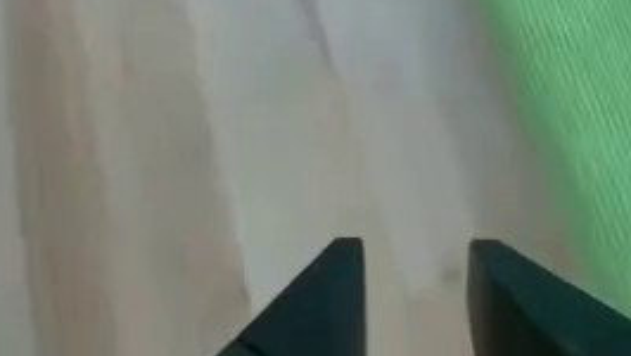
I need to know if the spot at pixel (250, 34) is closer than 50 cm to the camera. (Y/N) Y
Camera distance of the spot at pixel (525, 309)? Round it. It's roughly 8 cm from the lens.
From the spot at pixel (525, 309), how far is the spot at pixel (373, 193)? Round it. Close to 15 cm.
